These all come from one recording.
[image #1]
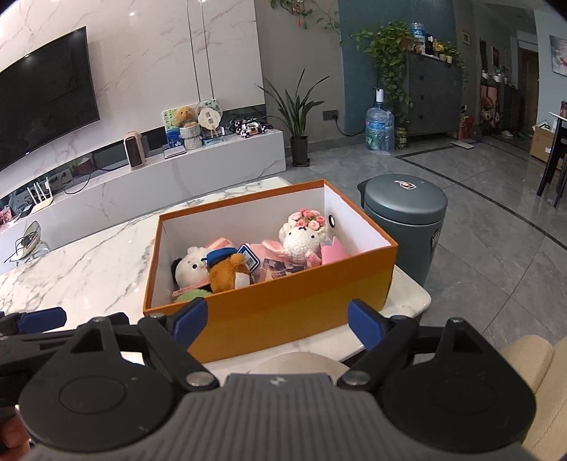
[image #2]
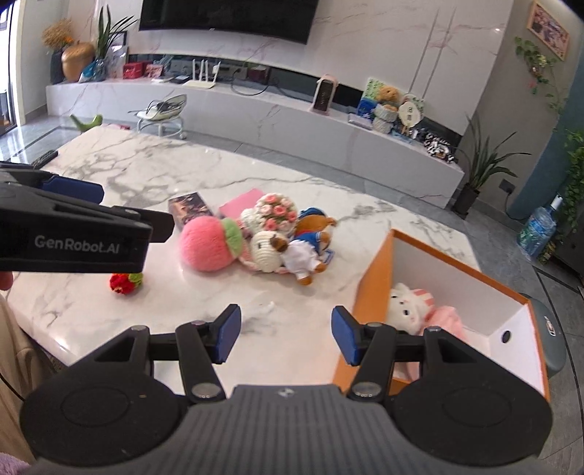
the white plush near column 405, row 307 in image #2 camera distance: 320mm
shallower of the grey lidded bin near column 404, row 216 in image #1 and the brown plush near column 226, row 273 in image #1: The brown plush
